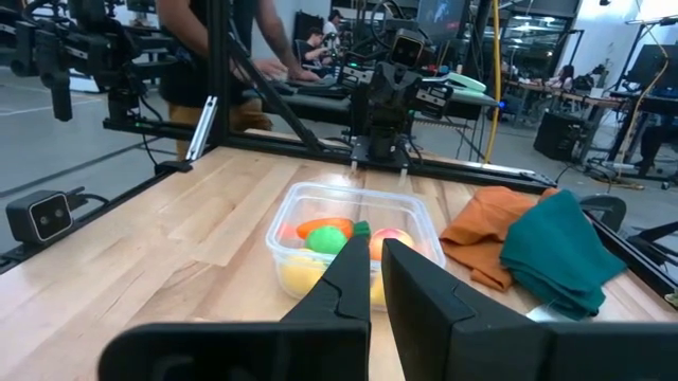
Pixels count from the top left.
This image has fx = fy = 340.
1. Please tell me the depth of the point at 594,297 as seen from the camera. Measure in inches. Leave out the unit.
13.8
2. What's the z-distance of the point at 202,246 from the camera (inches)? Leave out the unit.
16.2
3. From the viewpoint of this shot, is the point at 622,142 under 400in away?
Yes.
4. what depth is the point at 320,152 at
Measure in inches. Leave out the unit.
29.9
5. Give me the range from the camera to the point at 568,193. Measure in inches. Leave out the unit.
20.9
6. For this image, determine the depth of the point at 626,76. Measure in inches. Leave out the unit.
142.6
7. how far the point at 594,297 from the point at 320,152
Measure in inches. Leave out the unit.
21.4
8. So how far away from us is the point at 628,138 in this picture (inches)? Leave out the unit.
150.8
